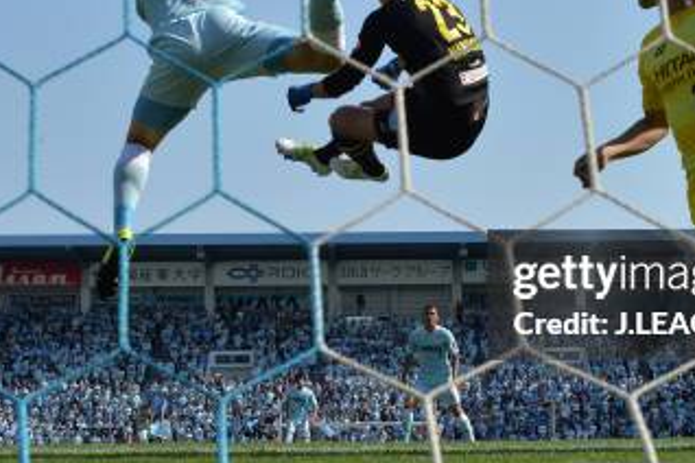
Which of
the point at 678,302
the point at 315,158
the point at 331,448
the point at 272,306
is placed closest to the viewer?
the point at 678,302

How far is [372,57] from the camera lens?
4361mm

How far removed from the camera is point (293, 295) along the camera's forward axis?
27.4 metres

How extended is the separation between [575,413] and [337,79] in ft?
47.9

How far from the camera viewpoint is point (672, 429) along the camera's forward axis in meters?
16.5

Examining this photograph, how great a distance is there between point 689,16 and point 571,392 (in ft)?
43.8

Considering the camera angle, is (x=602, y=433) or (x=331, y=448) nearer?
(x=331, y=448)

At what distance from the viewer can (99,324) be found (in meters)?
23.9

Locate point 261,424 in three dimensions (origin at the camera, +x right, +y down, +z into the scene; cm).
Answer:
(-123, 276, 1785)

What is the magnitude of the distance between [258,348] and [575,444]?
16.5 m

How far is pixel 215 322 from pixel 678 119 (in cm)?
2157

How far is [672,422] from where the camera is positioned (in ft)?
54.2

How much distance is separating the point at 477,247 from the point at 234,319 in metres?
5.49

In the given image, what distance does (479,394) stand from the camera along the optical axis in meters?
16.3

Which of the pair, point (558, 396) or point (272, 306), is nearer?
point (558, 396)

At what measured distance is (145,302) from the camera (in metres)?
26.3

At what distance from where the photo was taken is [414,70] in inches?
161

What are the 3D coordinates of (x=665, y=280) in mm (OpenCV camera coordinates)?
(1148, 177, 4447)

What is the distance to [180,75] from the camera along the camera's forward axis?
2960mm

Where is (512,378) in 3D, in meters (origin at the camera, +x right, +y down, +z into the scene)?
(2.19, 1.95, 16.47)

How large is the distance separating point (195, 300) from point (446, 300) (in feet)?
18.2

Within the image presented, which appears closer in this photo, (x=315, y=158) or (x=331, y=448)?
(x=315, y=158)

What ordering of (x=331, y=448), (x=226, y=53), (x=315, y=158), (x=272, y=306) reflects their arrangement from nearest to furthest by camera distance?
(x=226, y=53)
(x=315, y=158)
(x=331, y=448)
(x=272, y=306)
